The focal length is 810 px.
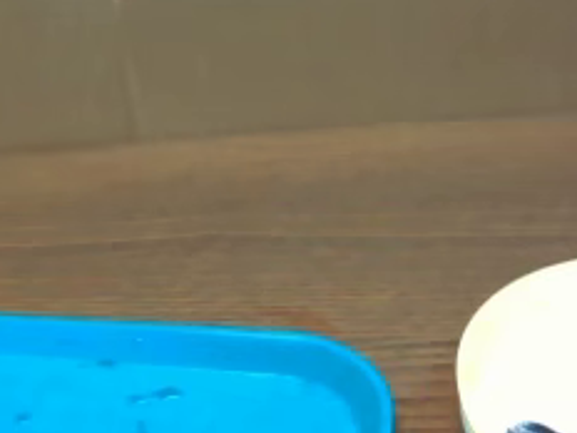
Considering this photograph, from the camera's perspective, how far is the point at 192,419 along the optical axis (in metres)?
0.36

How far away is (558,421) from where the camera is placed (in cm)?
34.7

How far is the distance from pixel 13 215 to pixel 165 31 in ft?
0.60

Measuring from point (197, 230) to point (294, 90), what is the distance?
0.538 feet

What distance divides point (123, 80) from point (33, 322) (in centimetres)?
27.0

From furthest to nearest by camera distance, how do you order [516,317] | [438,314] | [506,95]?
[506,95]
[438,314]
[516,317]

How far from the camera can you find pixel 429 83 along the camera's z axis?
620 millimetres

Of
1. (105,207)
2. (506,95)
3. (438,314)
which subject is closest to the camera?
(438,314)

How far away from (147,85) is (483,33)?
0.25 m

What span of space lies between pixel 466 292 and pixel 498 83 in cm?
23.1

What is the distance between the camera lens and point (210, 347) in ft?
1.29

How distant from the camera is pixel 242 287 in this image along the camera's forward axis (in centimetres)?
45.6

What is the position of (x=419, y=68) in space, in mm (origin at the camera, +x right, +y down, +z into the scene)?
(91, -108, 615)

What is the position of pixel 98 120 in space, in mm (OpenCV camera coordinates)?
(-155, -78, 641)

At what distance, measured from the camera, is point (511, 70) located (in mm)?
615

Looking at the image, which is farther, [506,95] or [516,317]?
[506,95]

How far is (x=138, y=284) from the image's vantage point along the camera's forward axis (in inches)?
18.26

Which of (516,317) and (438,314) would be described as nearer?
(516,317)

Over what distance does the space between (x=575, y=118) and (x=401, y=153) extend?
0.409ft

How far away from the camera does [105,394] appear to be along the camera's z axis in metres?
0.38

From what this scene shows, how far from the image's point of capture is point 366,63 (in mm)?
614

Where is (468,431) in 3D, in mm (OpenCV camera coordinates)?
(64, 79, 325)
